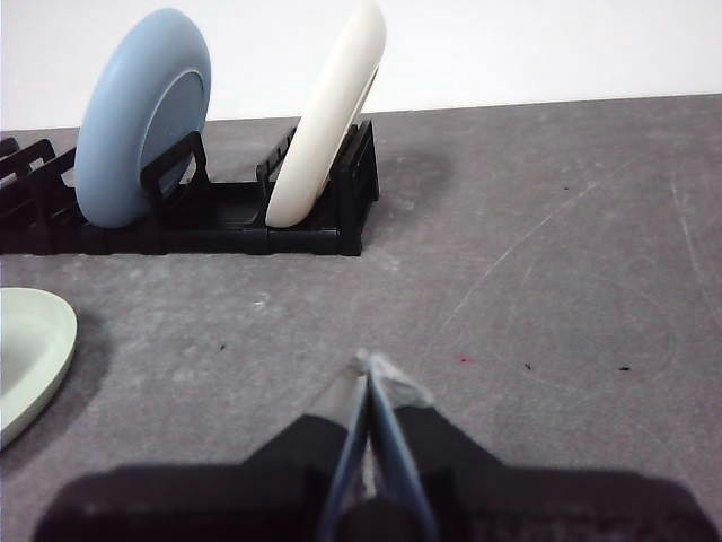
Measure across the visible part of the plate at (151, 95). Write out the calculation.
Real size ≈ 17.2 cm
Edges: (82, 210), (197, 29)
Apparent size = √((197 - 82)² + (210 - 29)²) = 214 px
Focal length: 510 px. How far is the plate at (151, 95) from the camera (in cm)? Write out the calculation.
Depth = focal length × real size / apparent size = 510 × 17.2 / 214 = 41.0 cm
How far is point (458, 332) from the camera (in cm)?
33.3
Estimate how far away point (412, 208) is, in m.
0.49
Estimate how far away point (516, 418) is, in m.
0.27
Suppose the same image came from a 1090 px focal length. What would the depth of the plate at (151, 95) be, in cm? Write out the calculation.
Depth = focal length × real size / apparent size = 1090 × 17.2 / 214 = 87.6 cm
